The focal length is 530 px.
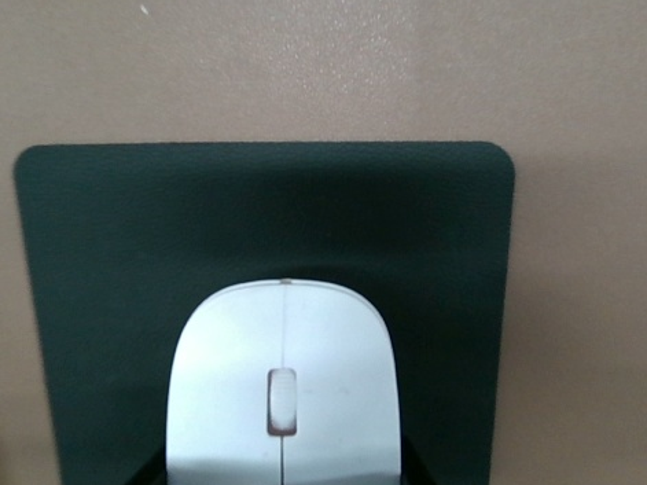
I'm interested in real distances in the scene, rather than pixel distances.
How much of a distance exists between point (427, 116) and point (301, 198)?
0.152 feet

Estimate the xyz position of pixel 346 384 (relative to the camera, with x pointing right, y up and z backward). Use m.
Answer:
(0.006, -0.036, -0.134)

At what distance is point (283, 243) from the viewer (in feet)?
0.569

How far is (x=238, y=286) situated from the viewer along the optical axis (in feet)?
0.458

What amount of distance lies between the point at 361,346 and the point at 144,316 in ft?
0.277

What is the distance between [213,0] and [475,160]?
9.2 centimetres

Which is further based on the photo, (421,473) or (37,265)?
(37,265)

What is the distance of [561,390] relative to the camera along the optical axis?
0.595 feet

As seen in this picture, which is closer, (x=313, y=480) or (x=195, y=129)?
(x=313, y=480)

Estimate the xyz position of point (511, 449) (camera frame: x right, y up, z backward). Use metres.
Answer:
(0.067, -0.074, -0.188)

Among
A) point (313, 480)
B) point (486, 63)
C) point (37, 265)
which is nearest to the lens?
point (313, 480)

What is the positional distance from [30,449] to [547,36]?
0.228 meters

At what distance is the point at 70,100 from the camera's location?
166mm

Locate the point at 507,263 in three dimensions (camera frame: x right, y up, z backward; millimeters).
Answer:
(59, -7, -171)

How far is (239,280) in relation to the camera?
0.177 meters

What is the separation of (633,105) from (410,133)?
2.62 inches

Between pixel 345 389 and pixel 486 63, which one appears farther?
pixel 486 63

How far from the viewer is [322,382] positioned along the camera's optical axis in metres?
0.134

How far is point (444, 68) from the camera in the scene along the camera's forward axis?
0.159 metres

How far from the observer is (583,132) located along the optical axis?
16.1 centimetres

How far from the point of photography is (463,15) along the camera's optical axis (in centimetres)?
15.5

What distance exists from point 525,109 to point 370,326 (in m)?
0.082

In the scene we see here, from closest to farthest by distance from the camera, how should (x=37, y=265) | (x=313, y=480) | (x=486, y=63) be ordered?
(x=313, y=480), (x=486, y=63), (x=37, y=265)
